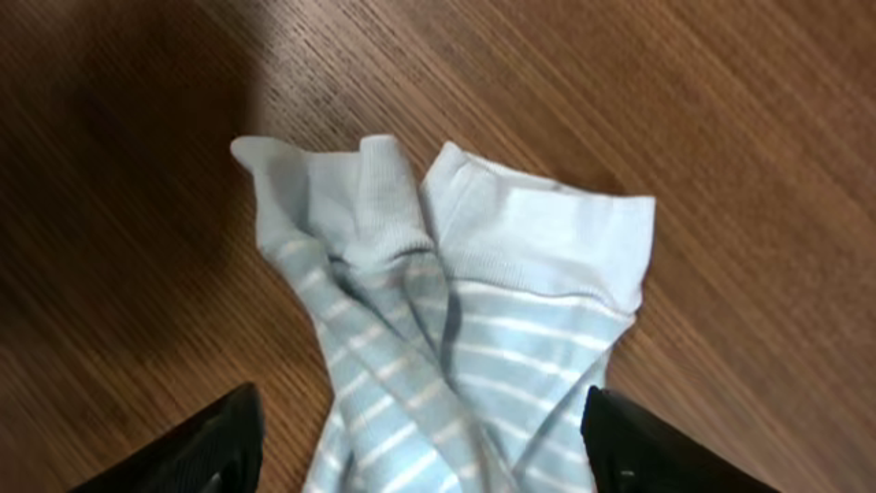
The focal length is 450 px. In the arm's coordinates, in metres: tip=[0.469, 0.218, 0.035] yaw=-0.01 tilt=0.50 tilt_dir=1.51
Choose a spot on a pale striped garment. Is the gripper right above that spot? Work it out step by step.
Pale striped garment: pixel (463, 278)
Going straight down, the gripper lands at: (430, 378)
Error right in the picture ~ 0.011 m
Error up in the picture ~ 0.027 m
Picture right, in the arm's axes = (cos(yaw), sin(yaw)) = (cos(-0.01), sin(-0.01)) = (1.000, -0.010)
Picture up, in the arm's axes = (-sin(yaw), cos(yaw)) = (0.010, 1.000)
Move = error right * picture right + error up * picture up = 0.011 * (1.000, -0.010) + 0.027 * (0.010, 1.000) = (0.011, 0.027) m
Goal = tip + move = (0.469, 0.218) + (0.011, 0.027) = (0.480, 0.245) m
Distance to move = sqrt(0.011**2 + 0.027**2) = 0.029 m
Lined up (within 0.02 m)? 0.029 >= 0.02, so no
